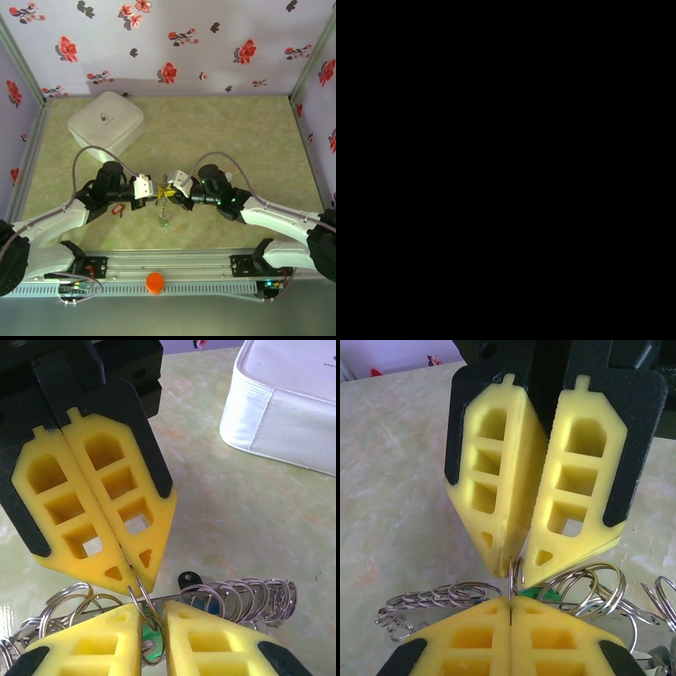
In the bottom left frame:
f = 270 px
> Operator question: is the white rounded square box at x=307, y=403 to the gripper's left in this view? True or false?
False
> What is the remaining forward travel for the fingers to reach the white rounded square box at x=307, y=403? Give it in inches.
9.8in
